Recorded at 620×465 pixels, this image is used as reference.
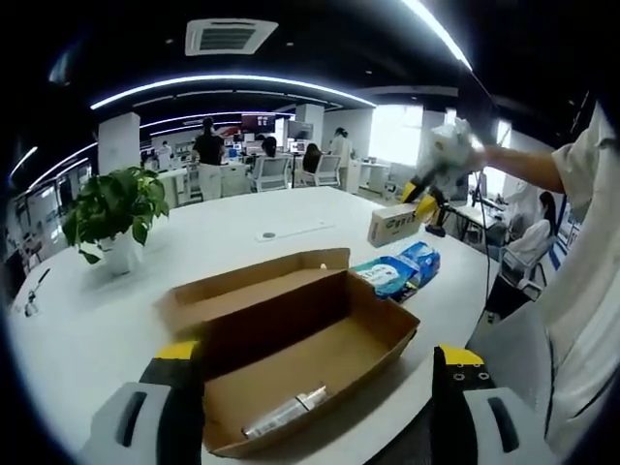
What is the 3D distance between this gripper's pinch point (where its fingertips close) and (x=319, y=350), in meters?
0.20

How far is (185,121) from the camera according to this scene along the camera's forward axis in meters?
4.23

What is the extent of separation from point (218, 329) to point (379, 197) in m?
4.53

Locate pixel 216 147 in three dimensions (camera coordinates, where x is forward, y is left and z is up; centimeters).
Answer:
(220.0, 136.9, 139.2)

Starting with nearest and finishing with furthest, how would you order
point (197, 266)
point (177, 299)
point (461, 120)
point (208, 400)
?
point (208, 400) < point (461, 120) < point (177, 299) < point (197, 266)

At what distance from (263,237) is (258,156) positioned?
2.50m

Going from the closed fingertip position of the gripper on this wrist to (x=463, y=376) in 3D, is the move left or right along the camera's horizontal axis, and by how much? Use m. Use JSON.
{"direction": "right", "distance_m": 0.069}

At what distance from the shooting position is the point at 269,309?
27.2cm

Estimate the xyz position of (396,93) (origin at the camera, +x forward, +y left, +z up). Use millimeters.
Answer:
(3497, -1830, 3783)

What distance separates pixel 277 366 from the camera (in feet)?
0.86

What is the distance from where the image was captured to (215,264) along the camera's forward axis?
47.5cm

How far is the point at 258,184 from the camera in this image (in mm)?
2530

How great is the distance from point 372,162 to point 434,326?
503.6 centimetres

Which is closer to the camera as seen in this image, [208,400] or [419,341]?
[208,400]

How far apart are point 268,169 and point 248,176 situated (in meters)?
0.47

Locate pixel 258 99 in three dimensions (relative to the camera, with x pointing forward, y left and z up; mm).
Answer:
(4397, 1746, 4353)

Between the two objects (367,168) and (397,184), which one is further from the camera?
(367,168)

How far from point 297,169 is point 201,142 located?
179.4 centimetres

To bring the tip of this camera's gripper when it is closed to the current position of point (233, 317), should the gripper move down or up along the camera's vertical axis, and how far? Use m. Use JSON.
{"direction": "down", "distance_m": 0.034}

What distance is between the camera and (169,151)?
11.903 ft

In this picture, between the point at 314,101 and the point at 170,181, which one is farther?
the point at 314,101

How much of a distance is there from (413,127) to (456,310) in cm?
498.8

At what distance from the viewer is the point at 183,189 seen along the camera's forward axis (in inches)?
99.61

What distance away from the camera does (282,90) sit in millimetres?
3826

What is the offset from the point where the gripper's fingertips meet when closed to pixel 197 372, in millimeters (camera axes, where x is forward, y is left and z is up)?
(-49, 58, -9)

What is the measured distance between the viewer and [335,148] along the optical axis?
10.547 ft

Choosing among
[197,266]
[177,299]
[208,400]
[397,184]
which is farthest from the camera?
[397,184]
